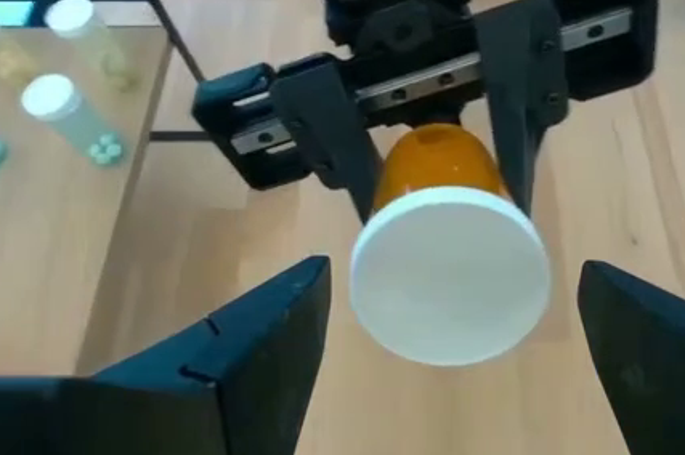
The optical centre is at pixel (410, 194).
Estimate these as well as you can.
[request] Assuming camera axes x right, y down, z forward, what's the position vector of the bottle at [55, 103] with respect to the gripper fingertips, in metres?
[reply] (-0.198, -0.068, 0.163)
